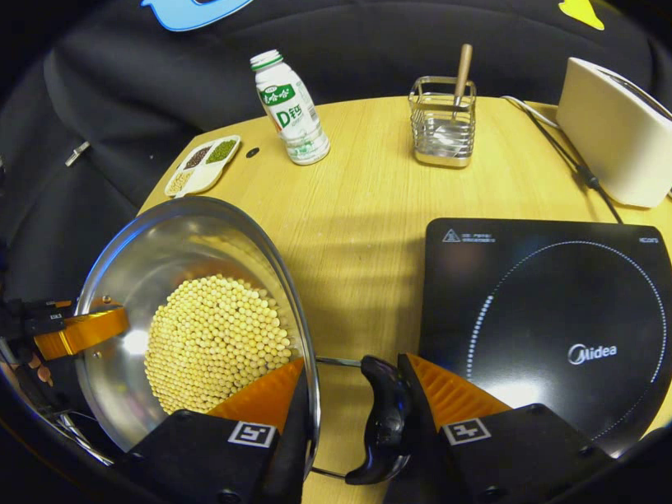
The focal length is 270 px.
How far does the camera sit from the spot at x=252, y=176 (metres)? Tell me briefly.

0.408m from the camera.

Which one is more in the foreground, the divided bean dish located at x=202, y=165 or the induction cooktop located at x=552, y=304? Tell me briefly.

Closer: the induction cooktop

what is distance of the spot at x=223, y=406 to the camera
I need it in metres. Tell me briefly.

It's roughly 0.083m from the lens.

In terms of distance from the camera, does the wooden table located at x=362, y=221 exceed the spot at x=260, y=408? (Y/N)

Y.

Give me the range from the camera to the drink bottle located at x=291, y=109. I need it in metres. Tell me briefly.

Around 0.295m.

Camera-to-spot at x=552, y=385 range (metres)? Tell me briefly.

I'd say 0.108m.

From the camera, how far is the spot at x=240, y=417 (metres)? Tell me briefly.

The depth is 0.076m.

What distance separates the spot at x=478, y=259 from the camera (metres)? Tell me briefly.

About 0.175m from the camera.

